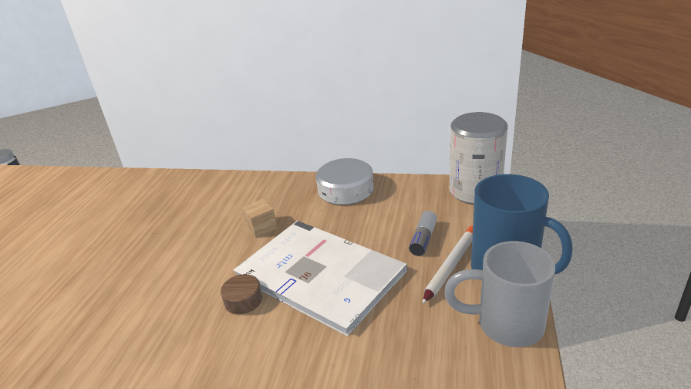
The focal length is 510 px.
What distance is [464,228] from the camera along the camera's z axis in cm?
67.2

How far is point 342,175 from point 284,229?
0.386ft

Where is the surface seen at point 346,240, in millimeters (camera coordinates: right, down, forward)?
(1, 59, 654)

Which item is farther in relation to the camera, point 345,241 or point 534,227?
point 345,241

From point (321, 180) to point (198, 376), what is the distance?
32.6cm

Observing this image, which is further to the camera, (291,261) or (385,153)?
(385,153)

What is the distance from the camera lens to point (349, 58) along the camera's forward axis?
1.061 m

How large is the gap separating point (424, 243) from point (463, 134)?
6.04 inches

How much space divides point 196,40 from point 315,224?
615 millimetres

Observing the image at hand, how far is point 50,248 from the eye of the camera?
721mm

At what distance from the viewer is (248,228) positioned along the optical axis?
27.97 inches

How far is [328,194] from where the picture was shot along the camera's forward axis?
2.422ft

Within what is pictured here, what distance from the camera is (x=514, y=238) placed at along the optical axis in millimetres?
535

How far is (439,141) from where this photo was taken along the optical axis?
112.4 centimetres

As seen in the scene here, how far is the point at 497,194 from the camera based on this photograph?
59.1cm

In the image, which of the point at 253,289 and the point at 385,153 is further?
the point at 385,153

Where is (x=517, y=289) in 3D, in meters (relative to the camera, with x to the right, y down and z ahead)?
(0.156, 0.086, 0.464)
